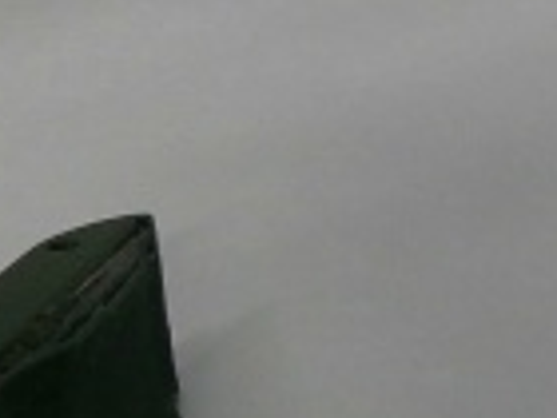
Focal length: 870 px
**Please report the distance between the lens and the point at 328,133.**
129 mm.

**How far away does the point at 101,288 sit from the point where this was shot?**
84 mm.

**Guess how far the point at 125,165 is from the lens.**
130 mm.

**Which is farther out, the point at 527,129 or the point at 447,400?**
The point at 527,129.

